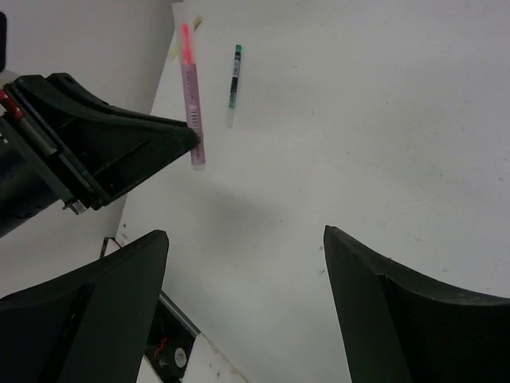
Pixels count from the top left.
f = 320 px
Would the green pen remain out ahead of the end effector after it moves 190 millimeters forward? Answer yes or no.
Yes
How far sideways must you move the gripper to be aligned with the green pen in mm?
left: 32
